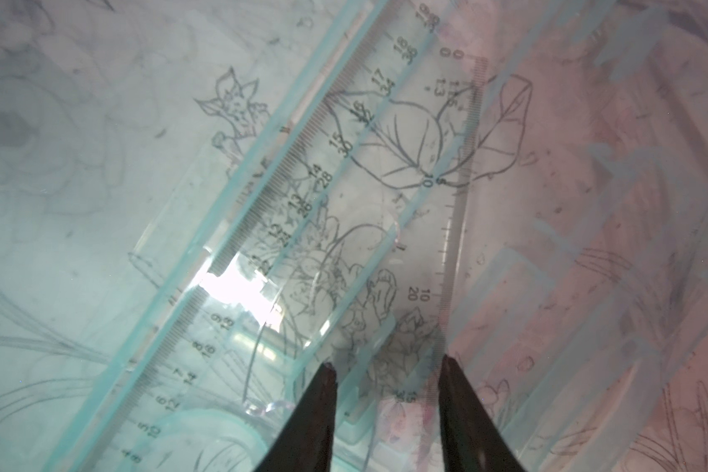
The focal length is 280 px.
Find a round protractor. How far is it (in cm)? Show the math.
Location: (205, 439)
Edges: (141, 440), (263, 440)
Span in the image = 263 - 141 = 122 px
Physical span ~ 4.1 cm
Distance from the camera = focal length * physical span / span in the image = 280 * 4.1 / 122 = 9.4 cm
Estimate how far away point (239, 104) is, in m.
0.09
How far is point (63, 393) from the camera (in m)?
0.09
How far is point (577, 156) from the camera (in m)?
0.10
